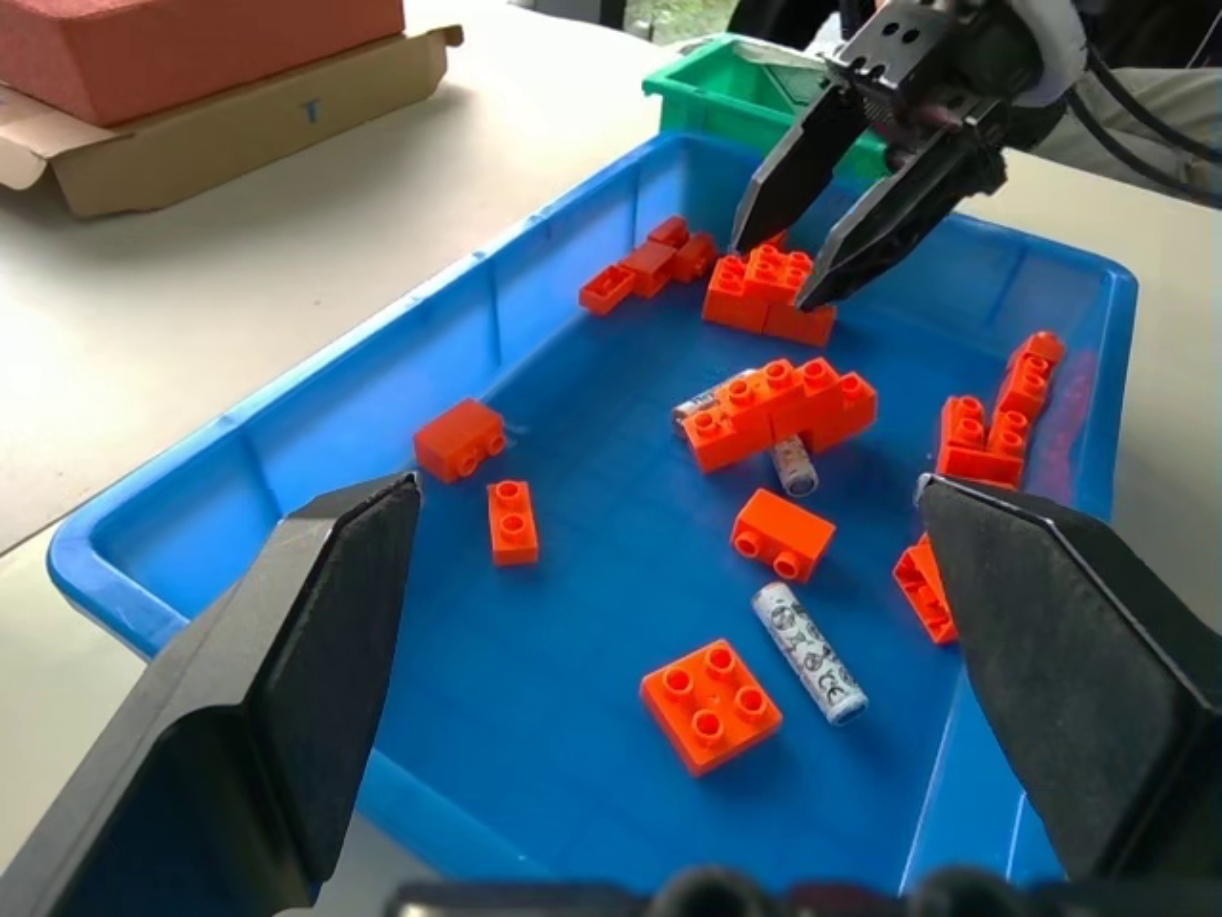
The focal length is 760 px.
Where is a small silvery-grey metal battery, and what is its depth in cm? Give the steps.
Position in the image: (808, 650)
Edges: (763, 587), (853, 716)
Apparent size = √((853 - 763)² + (716 - 587)²) = 157 px
Actual size ≈ 4.5 cm
Depth = focal length × actual size / apparent size = 760 × 4.5 / 157 = 21.8 cm
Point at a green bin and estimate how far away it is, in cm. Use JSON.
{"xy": [732, 104], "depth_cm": 37.5}
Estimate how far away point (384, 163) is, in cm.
46.7
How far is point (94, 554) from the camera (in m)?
0.174
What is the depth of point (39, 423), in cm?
28.4
